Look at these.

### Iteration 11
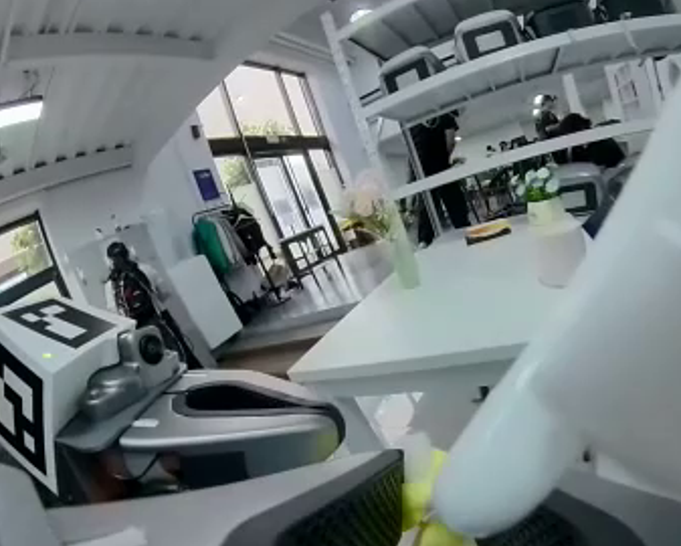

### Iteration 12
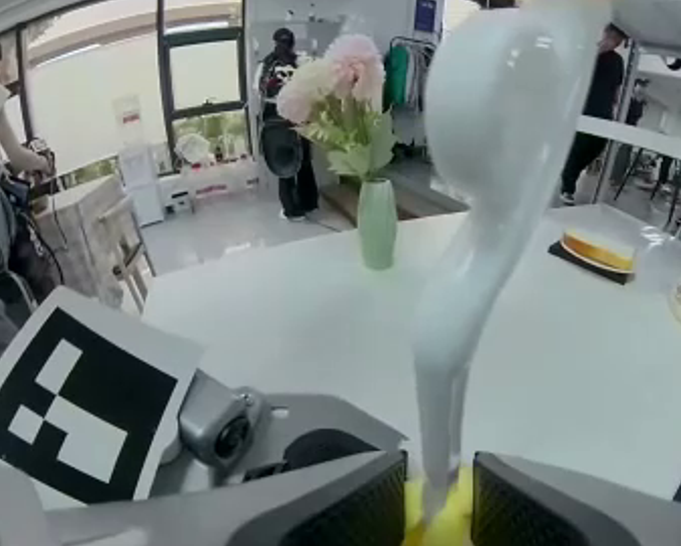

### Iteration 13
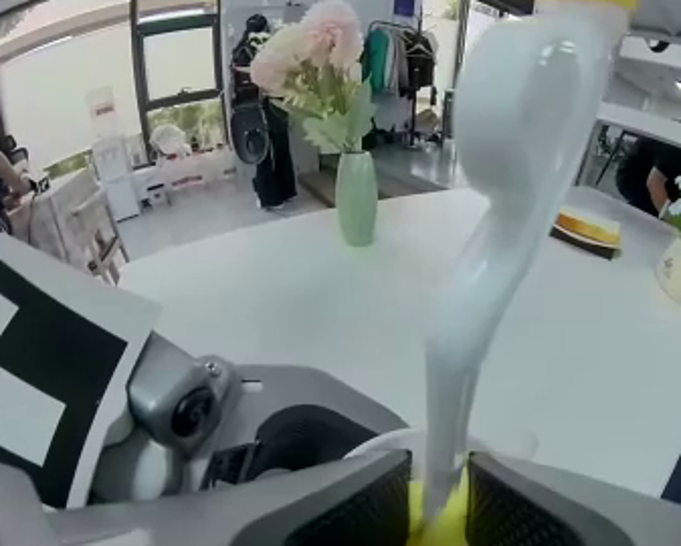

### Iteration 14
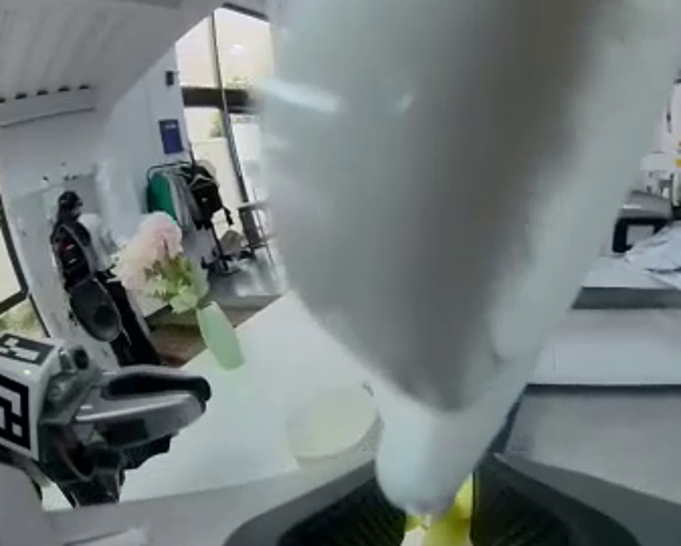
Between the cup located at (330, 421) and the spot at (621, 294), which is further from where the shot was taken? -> spot at (621, 294)
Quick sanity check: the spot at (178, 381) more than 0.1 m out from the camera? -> yep
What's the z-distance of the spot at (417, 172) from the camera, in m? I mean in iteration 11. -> 1.95
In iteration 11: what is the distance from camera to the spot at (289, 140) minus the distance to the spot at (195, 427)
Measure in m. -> 6.08
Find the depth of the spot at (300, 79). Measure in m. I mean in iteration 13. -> 0.31
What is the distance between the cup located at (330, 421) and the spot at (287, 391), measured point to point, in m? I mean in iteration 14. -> 0.24
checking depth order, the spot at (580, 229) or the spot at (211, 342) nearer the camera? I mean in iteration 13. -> spot at (211, 342)
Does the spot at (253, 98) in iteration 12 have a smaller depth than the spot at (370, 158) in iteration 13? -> nope
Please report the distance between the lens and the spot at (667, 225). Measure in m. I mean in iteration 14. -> 0.70
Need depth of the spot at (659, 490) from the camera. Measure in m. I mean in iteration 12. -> 0.11
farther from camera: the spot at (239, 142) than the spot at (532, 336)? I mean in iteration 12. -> yep
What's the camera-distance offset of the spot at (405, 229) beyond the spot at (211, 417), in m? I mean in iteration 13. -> 0.36
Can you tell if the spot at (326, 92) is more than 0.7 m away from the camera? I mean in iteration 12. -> nope
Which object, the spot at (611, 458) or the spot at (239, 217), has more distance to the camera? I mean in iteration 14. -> spot at (239, 217)
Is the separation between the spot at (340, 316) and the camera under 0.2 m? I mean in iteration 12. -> nope
